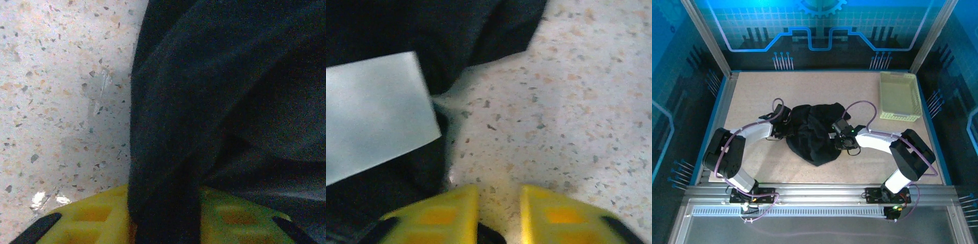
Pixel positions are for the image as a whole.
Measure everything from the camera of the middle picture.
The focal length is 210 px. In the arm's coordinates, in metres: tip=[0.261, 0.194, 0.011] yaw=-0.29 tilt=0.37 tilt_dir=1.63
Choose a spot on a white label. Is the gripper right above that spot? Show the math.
White label: at (370, 115)
Where the gripper would land: (499, 193)
Gap right in the picture ≈ -0.033 m
Gap up in the picture ≈ 0.038 m
Picture right, in the arm's axes = (cos(yaw), sin(yaw)) = (cos(-0.29), sin(-0.29)) = (0.958, -0.286)
Picture up, in the arm's axes = (-sin(yaw), cos(yaw)) = (0.286, 0.958)
Move = gap right × picture right + gap up × picture up = -0.033 × (0.958, -0.286) + 0.038 × (0.286, 0.958) = (-0.021, 0.046) m
New position = tip + move = (0.261, 0.194) + (-0.021, 0.046) = (0.240, 0.240) m
Length of the move = √((-0.021)² + 0.046²) = 0.051 m
Lined up (within 0.02 m)? 0.051 ≥ 0.02, so no
